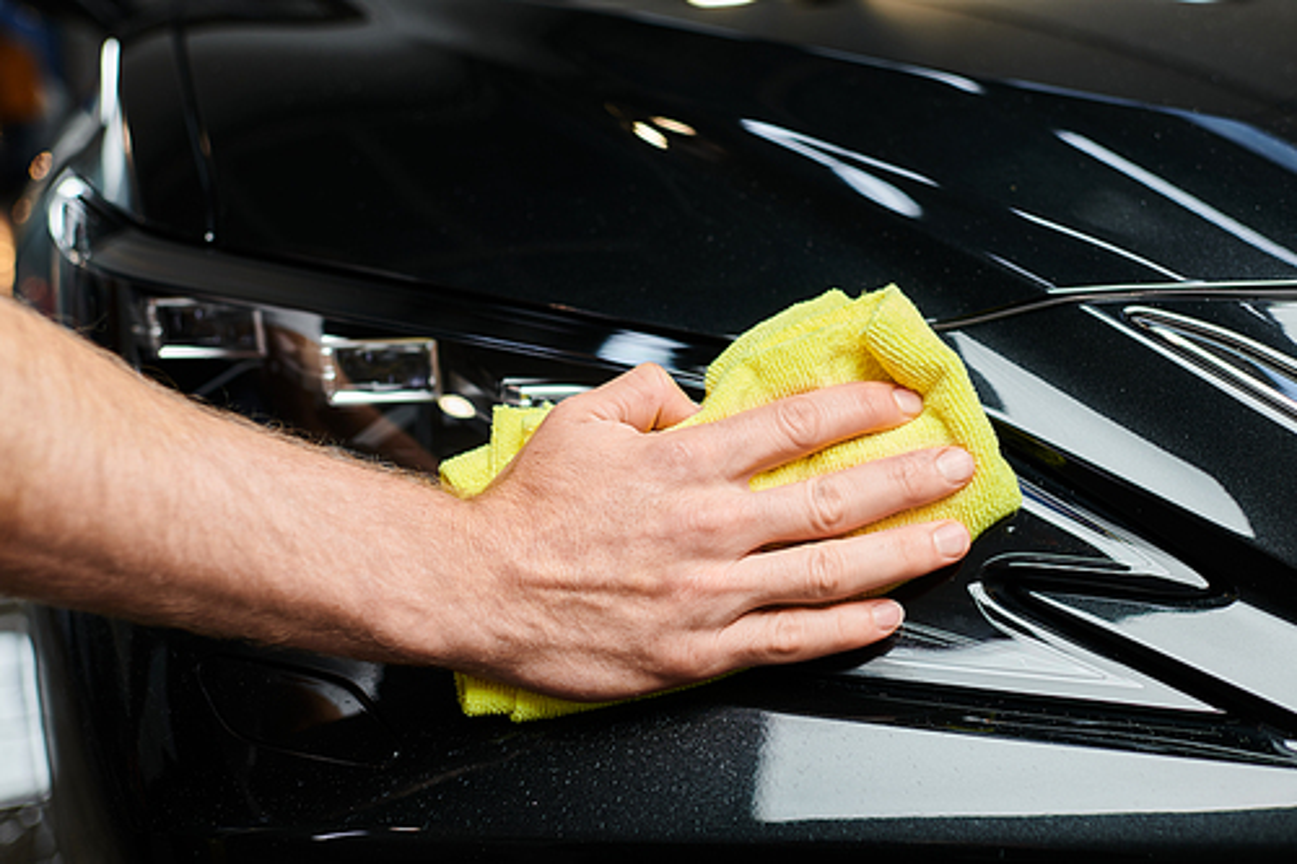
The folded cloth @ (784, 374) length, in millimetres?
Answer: 210 millimetres
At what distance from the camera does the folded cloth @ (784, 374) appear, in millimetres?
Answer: 479 millimetres
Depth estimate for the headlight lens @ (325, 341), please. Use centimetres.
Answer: 54.2 centimetres
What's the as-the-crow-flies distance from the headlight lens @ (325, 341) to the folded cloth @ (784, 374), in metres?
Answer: 0.192 metres
